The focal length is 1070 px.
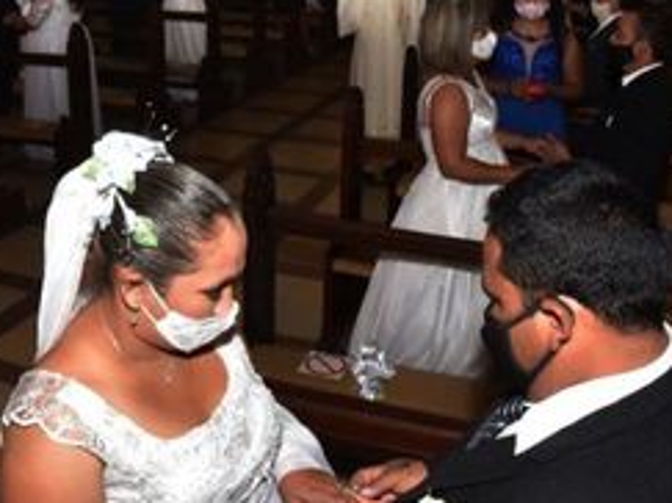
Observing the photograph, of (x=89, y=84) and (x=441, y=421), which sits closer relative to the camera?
(x=441, y=421)

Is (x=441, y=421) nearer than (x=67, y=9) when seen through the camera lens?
Yes

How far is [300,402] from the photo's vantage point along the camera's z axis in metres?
3.32

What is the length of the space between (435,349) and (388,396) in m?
1.00

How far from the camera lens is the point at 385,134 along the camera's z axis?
9196mm

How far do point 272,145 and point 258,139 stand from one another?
0.25 metres

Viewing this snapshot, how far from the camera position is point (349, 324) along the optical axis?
18.1 ft

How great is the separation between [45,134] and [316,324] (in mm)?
2707

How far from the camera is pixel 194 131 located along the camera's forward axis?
31.6ft

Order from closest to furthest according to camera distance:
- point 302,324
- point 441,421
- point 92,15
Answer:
point 441,421 < point 302,324 < point 92,15

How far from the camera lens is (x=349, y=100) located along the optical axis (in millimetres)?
5564

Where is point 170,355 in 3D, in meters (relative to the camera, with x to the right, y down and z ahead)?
(-0.33, 0.20, 2.09)

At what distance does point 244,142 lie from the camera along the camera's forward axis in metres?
9.28

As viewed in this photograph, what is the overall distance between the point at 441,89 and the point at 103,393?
2690mm

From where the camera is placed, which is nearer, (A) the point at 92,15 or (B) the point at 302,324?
(B) the point at 302,324

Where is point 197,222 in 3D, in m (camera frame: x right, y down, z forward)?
(-0.25, -0.05, 1.90)

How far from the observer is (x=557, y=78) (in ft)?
17.8

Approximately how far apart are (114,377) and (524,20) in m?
3.73

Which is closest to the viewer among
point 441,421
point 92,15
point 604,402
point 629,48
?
point 604,402

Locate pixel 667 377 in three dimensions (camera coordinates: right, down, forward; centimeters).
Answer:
(49, 19, 170)

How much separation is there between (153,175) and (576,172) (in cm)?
73

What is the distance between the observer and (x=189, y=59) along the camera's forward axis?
1017 centimetres

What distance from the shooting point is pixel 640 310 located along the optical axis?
1.68m
